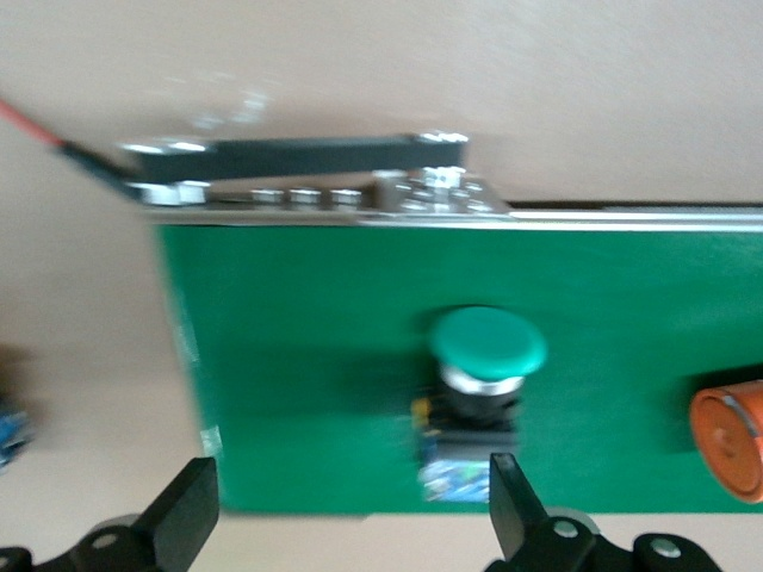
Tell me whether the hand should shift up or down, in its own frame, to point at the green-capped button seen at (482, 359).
Up.

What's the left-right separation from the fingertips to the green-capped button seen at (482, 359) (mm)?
Right: 46 millimeters.

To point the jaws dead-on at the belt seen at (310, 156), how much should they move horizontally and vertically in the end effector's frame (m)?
Left: 0.017 meters / up: 0.111 meters.

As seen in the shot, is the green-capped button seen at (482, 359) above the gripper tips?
Yes.

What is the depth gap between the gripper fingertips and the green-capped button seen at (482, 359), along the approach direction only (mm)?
7 millimeters.

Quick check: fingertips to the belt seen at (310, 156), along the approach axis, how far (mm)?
16 millimeters.

